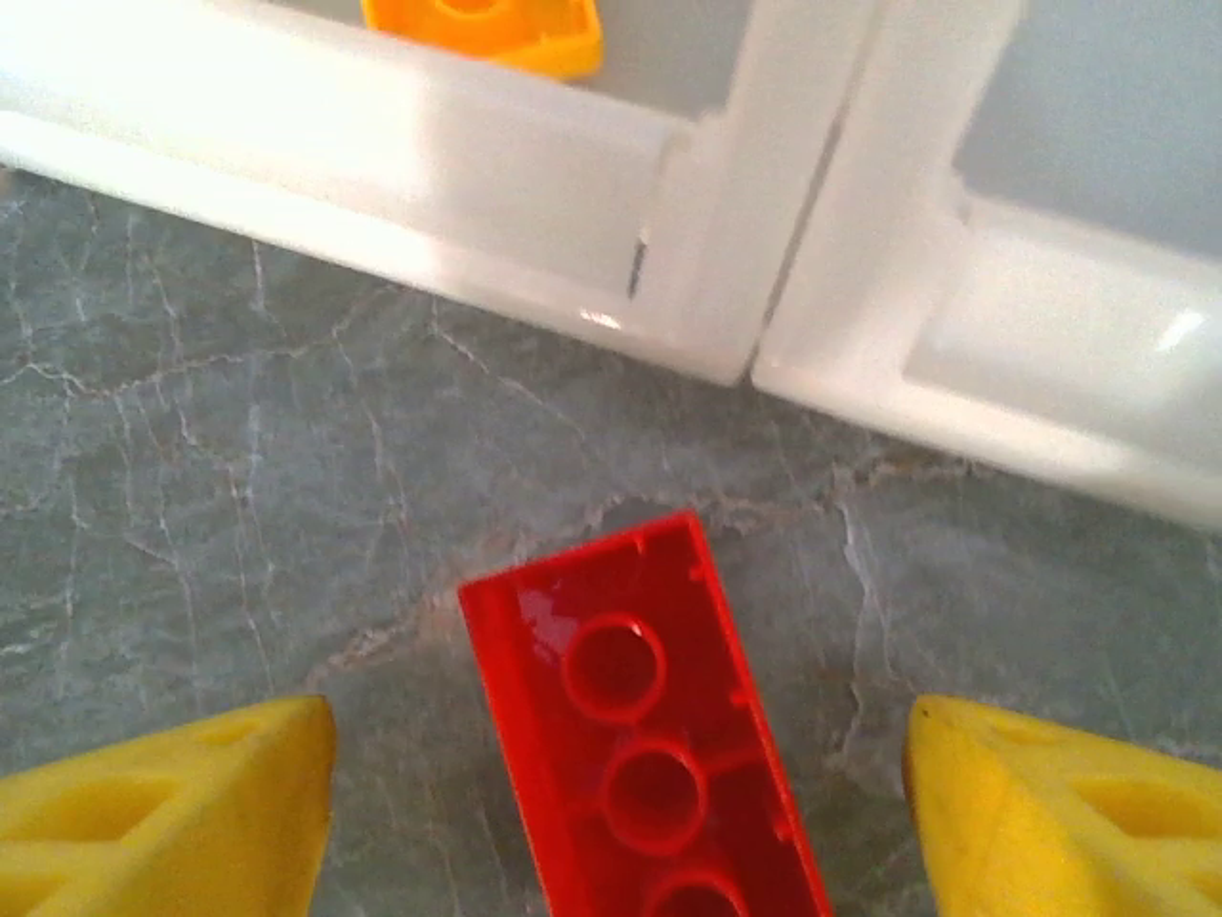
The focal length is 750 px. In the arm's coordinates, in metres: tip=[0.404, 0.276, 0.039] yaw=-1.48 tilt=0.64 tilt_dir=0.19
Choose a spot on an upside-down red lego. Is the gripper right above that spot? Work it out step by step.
Upside-down red lego: at (650, 746)
Going straight down, the gripper lands at: (621, 733)
Gap right in the picture ≈ 0.004 m
Gap up in the picture ≈ 0.000 m
Picture right, in the arm's axes = (cos(yaw), sin(yaw)) = (cos(-1.48), sin(-1.48)) = (0.091, -0.996)
Picture up, in the arm's axes = (-sin(yaw), cos(yaw)) = (0.996, 0.091)
Move = gap right × picture right + gap up × picture up = 0.004 × (0.091, -0.996) + 0.000 × (0.996, 0.091) = (0.000, -0.004) m
Goal = tip + move = (0.404, 0.276) + (0.000, -0.004) = (0.404, 0.272) m
Distance to move = √(0.000² + (-0.004)²) = 0.004 m
Lined up (within 0.02 m)? 0.004 < 0.02, so yes
